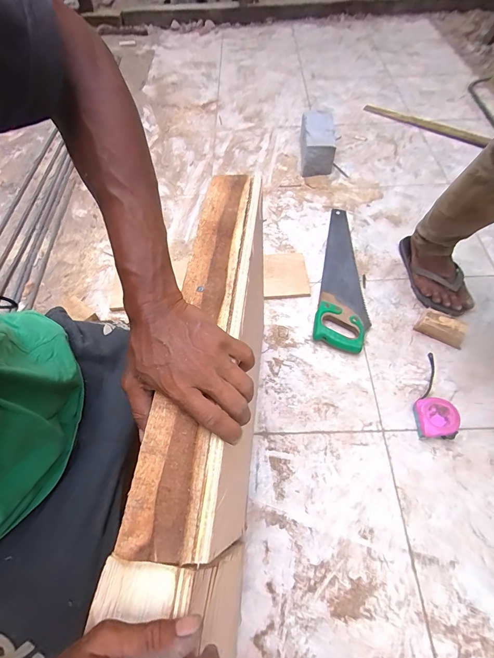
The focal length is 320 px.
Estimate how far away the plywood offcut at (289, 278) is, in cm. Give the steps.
Endpoints: (263, 277), (308, 277)
True size: about 12.3 cm
Apparent size = 308 - 263 = 45 px
Distance = focal length * true size / apparent size = 320 * 12.3 / 45 = 87.5 cm
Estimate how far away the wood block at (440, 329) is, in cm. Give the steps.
Endpoints: (419, 318), (464, 337)
True size: about 11.7 cm
Apparent size = sqrt((464 - 419)^2 + (337 - 318)^2) = 49 px
Distance = focal length * true size / apparent size = 320 * 11.7 / 49 = 76.4 cm
